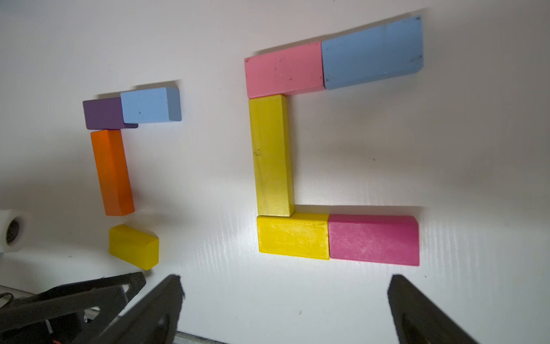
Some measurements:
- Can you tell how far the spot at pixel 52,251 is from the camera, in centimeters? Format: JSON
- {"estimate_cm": 31.4}
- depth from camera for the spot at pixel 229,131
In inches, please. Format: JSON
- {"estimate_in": 7.7}
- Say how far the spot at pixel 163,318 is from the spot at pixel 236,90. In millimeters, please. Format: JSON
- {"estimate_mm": 159}
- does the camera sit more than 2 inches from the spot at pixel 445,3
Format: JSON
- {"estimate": true}
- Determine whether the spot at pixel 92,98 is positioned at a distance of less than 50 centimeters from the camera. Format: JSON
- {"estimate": true}
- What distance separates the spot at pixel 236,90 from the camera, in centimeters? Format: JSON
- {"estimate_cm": 18.8}
